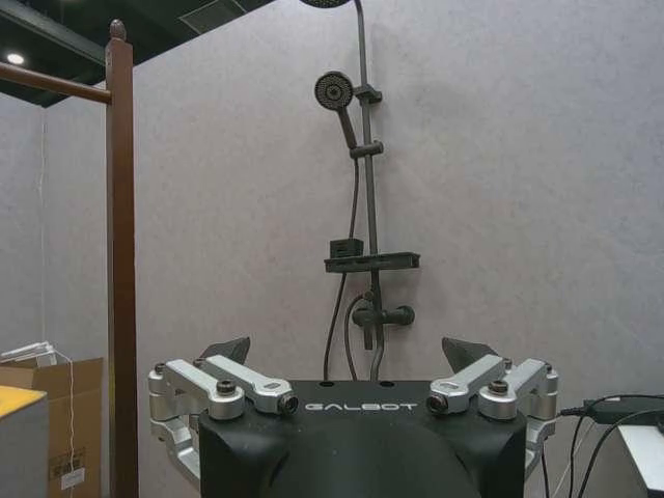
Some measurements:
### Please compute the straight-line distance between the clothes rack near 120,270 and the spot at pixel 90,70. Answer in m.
4.627 m

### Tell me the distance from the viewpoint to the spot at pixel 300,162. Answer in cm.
148.0 cm

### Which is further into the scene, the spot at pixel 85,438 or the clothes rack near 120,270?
The spot at pixel 85,438

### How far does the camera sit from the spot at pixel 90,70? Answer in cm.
428.6 cm

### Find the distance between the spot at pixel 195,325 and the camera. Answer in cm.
167.5 cm

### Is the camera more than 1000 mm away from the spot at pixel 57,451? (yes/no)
Yes

